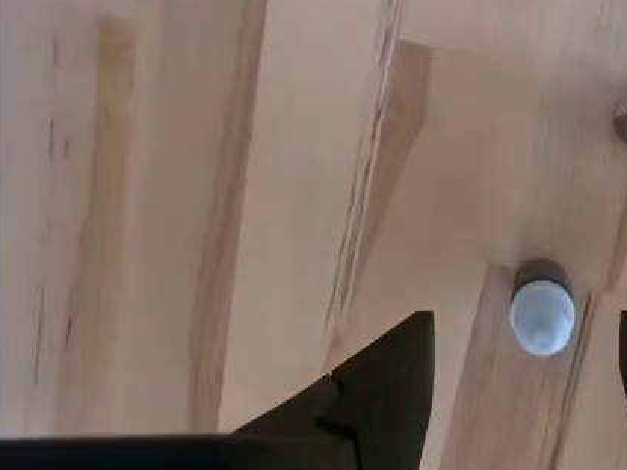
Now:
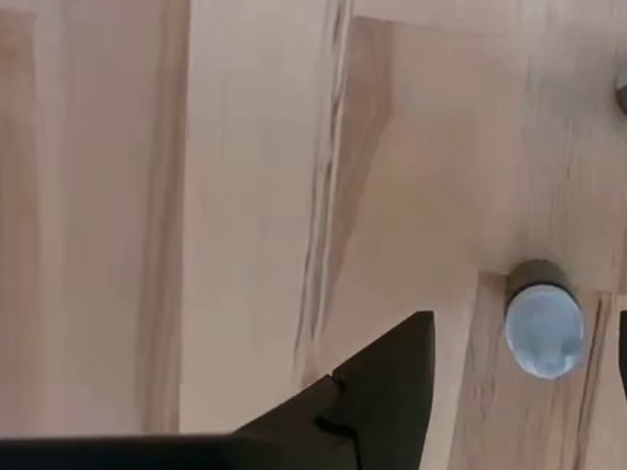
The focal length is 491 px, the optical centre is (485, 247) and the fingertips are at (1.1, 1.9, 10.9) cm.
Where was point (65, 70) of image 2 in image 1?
[156, 69]
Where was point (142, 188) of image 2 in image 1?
[211, 173]
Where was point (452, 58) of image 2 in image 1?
[479, 80]
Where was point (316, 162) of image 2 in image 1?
[357, 159]
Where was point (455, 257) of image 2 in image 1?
[469, 251]
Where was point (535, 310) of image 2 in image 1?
[535, 301]
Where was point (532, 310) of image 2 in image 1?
[532, 301]
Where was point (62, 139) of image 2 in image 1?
[148, 128]
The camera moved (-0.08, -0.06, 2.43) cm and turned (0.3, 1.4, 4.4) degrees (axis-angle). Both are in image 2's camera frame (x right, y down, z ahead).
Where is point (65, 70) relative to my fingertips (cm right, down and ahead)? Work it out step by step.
Same point in image 1: (156, 69)
Lens distortion: small
Corrected for the turn = (156, 69) rotated by (-0.3, -1.4, -4.4) degrees = (126, 95)
Shift in x = 126 - 65 = 61 px
Pixels from centre = 126 - 485 = -359 px
Depth = (focal length · move right - pixels from centre · move ahead) / shift = (491 · (-0.08) - (-359) · 2.43) / 61 = (-39.28 - (-872.37)) / 61 = 833.09 / 61 = 13.7 cm
Right of the camera ≈ -11.9 cm
Down from the camera ≈ -5.0 cm
From the fingertips = (right, down, depth) - fingertips = (-11.9, -5.0, 13.7) - (1.1, 1.9, 10.9) = (-13.0, -6.9, 2.8) cm
Would closing now pinch that exact spot? no
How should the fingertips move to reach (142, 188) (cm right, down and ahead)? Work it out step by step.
Same point in image 1: (211, 173)
Lens distortion: small
Corrected for the turn = (211, 173) rotated by (-0.3, -1.4, -4.4) degrees = (190, 197)
Shift in x = 190 - 142 = 48 px
Pixels from centre = 190 - 485 = -295 px
Depth = (focal length · move right - pixels from centre · move ahead) / shift = (491 · (-0.08) - (-295) · 2.43) / 48 = (-39.28 - (-716.85)) / 48 = 677.57 / 48 = 14.1 cm
Right of the camera ≈ -10.0 cm
Down from the camera ≈ -1.7 cm
From the fingertips = (right, down, depth) - fingertips = (-10.0, -1.7, 14.1) - (1.1, 1.9, 10.9) = (-11.1, -3.6, 3.2) cm
Would closing now pinch that exact spot? no
